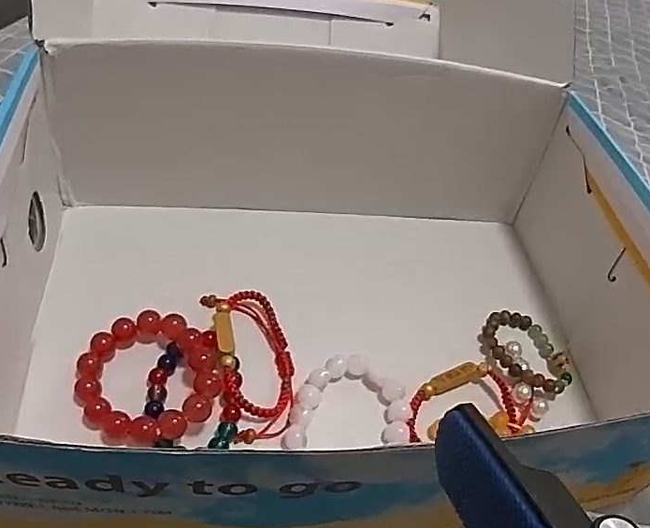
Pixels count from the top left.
Say whether the surface at x=364, y=507 sits closer to the lens than the surface at x=310, y=407 does.
Options: Yes | No
Answer:
Yes
What distance is the surface at x=387, y=35 from the camera at?
Options: 213.5 cm | 54.9 cm | 108.2 cm
Answer:
54.9 cm
what is distance of the surface at x=45, y=232 to the camera
Options: 9.2 cm | 13.8 cm | 30.8 cm | 20.6 cm
Answer:
30.8 cm
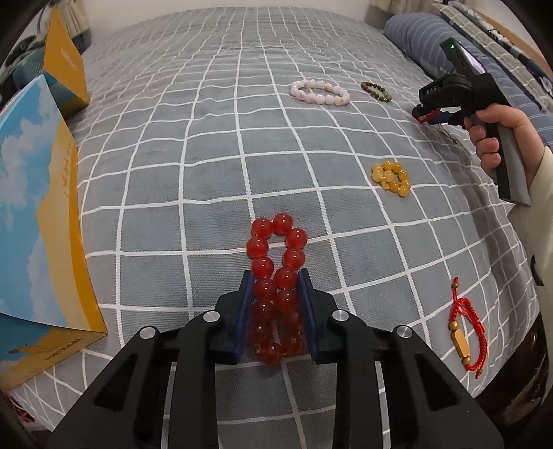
Say whether the surface at x=325, y=87 sits closer to the lens than the surface at x=340, y=152 does.
Options: Yes | No
Answer:
No
What distance is the surface at x=377, y=108 from the camera at?
Options: 40.2 cm | 23.6 cm
Answer:
23.6 cm
what is distance of the surface at x=316, y=221 to the camera
Options: 14.5 cm | 31.4 cm
Answer:
14.5 cm
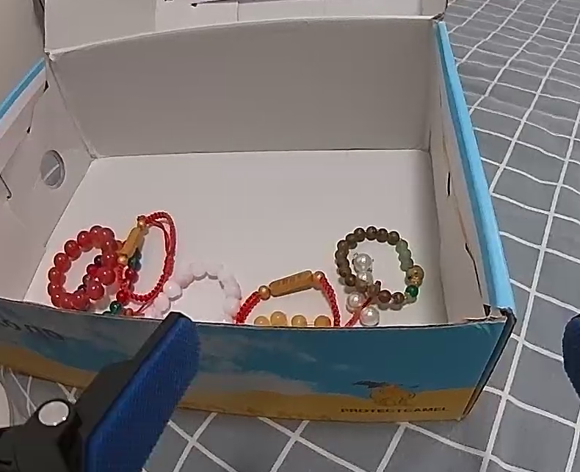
Say whether the surface at x=503, y=3 sits closer to the lens than the surface at x=166, y=123 does.
Options: No | Yes
Answer:
No
What distance is the surface at x=560, y=188 from the camera at?
Options: 30.8 cm | 14.6 cm
Answer:
30.8 cm
what is distance of the surface at x=462, y=97 to the camera
Options: 6.6 cm | 21.4 cm | 11.8 cm | 38.7 cm
Answer:
21.4 cm
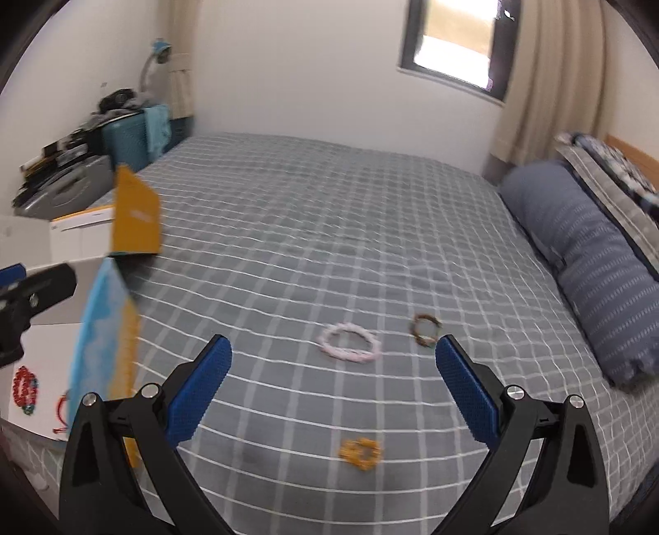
Say whether the surface at x=297, y=152 sits closer to the lens than the surface at x=478, y=278 does.
Options: Yes | No
Answer:
No
What distance is the surface at x=206, y=236 from the camera at?
Options: 107.2 cm | 49.3 cm
Answer:
49.3 cm
what is distance of the surface at x=214, y=110 to the camera
Options: 96.4 cm | 40.5 cm | 62.5 cm
Answer:
96.4 cm
